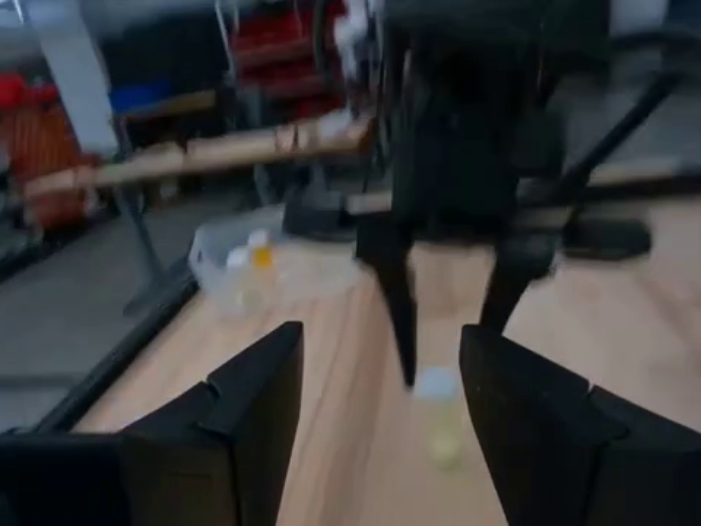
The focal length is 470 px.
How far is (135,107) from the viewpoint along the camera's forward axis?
12.230 ft

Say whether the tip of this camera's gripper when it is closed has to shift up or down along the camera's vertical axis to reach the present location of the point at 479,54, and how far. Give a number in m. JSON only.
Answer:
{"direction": "up", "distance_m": 0.102}

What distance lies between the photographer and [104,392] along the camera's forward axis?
1.515ft

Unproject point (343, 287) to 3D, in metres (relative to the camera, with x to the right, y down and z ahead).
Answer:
(-0.008, 0.029, 0.576)

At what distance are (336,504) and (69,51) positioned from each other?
16.324ft

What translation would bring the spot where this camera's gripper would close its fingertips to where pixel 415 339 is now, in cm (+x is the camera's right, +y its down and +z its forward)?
(2.6, 2.1, 14.7)

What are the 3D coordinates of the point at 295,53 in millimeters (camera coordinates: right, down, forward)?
(-406, -1547, 3491)

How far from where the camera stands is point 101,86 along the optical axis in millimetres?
4257

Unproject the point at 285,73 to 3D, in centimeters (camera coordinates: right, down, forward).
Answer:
(-49.1, -142.4, 356.3)

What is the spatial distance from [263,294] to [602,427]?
1.689 ft

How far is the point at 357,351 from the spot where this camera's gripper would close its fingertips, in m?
0.35

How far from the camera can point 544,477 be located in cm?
7.2

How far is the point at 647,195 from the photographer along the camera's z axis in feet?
2.20

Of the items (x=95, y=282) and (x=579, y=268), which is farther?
(x=95, y=282)

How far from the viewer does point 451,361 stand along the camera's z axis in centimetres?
41.0

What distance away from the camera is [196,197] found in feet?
14.04

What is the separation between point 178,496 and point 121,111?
432.2cm

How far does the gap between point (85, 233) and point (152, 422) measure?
16.577ft

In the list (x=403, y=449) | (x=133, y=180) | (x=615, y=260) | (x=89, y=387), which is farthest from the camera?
(x=133, y=180)

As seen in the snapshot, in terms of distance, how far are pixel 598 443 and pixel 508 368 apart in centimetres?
2.4

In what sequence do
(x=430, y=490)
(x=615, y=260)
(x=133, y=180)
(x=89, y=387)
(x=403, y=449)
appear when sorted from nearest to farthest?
(x=615, y=260)
(x=430, y=490)
(x=403, y=449)
(x=89, y=387)
(x=133, y=180)

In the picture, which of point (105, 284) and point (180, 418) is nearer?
point (180, 418)

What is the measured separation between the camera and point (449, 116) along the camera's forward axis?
19.6 cm

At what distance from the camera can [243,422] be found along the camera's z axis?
6.3 centimetres

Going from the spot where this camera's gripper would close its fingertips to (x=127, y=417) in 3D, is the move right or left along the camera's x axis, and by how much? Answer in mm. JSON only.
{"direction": "left", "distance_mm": 209}

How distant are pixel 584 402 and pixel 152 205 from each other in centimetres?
471.9

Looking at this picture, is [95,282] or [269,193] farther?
[95,282]
